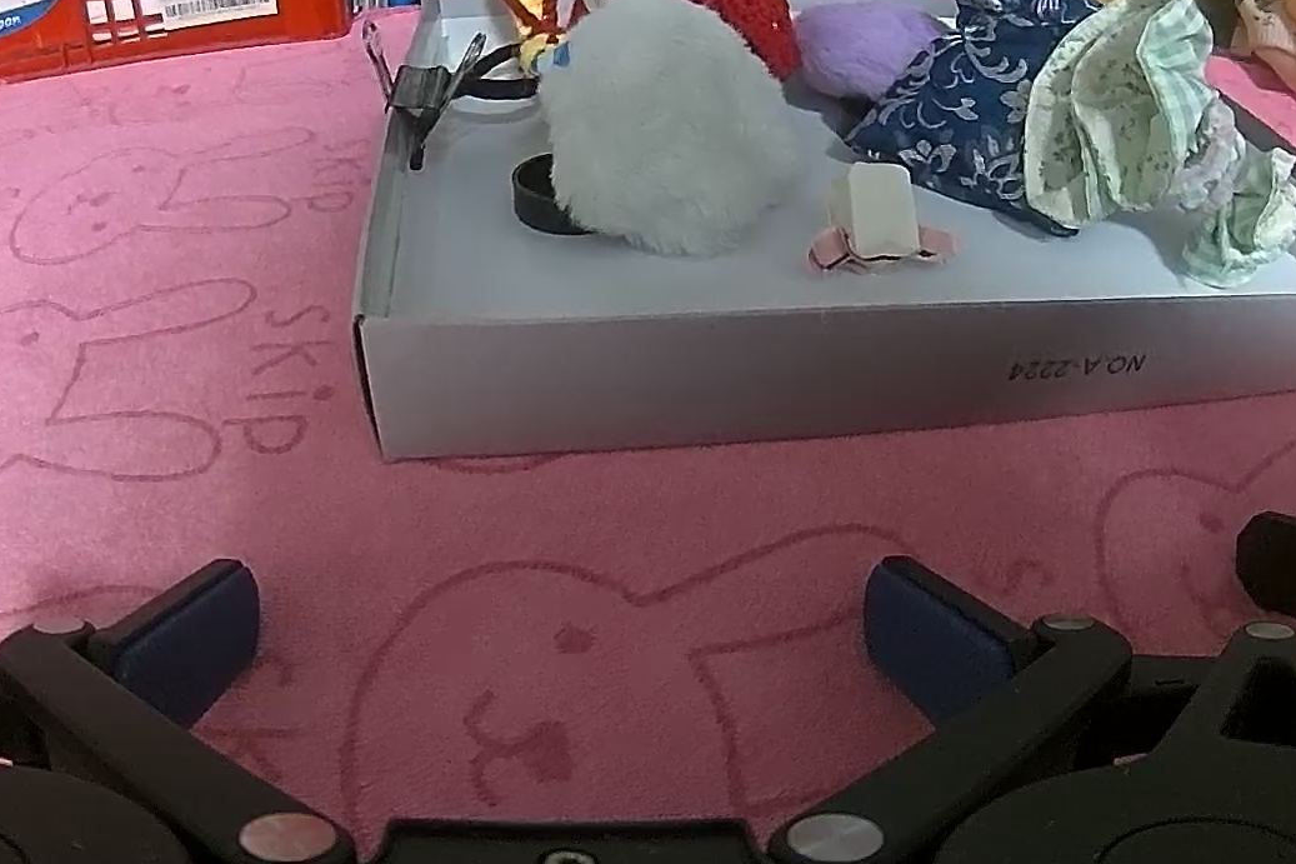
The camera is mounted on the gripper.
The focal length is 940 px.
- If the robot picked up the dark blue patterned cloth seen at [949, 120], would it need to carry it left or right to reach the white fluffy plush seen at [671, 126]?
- left
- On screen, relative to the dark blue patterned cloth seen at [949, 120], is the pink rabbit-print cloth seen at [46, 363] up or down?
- down
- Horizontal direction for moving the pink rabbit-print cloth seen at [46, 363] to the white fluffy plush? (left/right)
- right
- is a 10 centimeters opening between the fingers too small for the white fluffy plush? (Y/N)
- N
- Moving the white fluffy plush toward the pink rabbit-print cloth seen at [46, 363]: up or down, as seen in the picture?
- down
